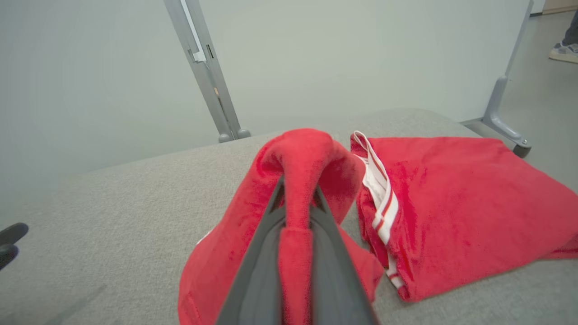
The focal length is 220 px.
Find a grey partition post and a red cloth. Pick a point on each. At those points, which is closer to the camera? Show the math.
Grey partition post: at (185, 12), depth ≈ 54.8 cm
Red cloth: at (466, 213), depth ≈ 20.7 cm
Compare the depths: 20.7 < 54.8
Closer to the camera: red cloth
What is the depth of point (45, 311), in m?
0.207
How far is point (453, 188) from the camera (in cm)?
22.9
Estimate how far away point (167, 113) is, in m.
0.683
